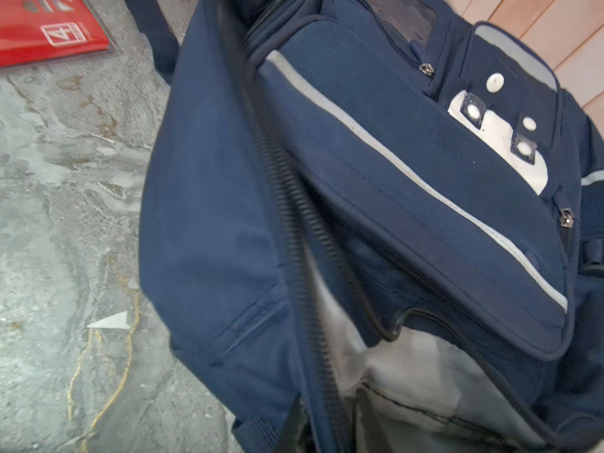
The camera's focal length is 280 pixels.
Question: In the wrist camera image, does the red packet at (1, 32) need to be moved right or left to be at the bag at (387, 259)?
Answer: right

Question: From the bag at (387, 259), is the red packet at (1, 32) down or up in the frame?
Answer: up

